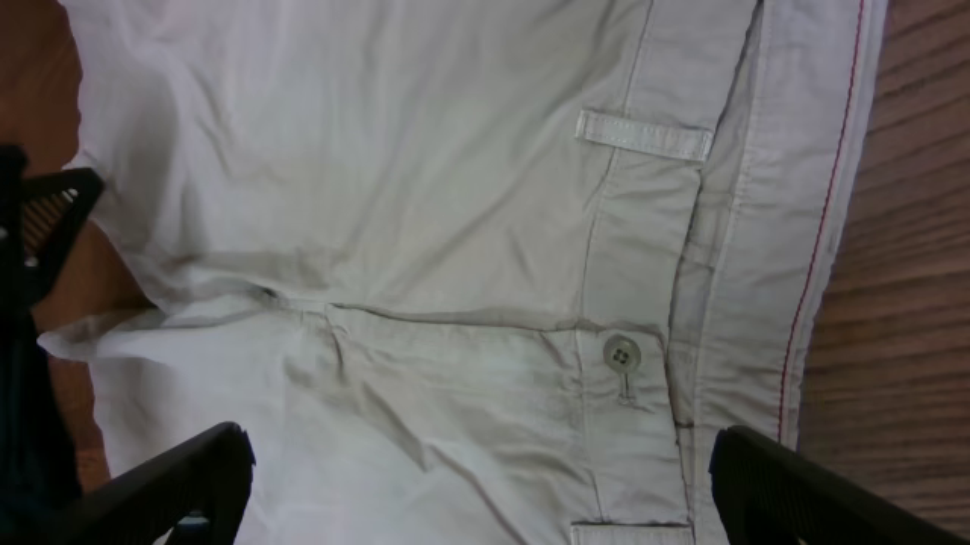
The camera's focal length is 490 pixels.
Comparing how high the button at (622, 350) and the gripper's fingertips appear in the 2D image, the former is higher.
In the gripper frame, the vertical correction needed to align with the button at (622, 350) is 0.059 m down.
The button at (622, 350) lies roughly 0.152 m from the fingertips.
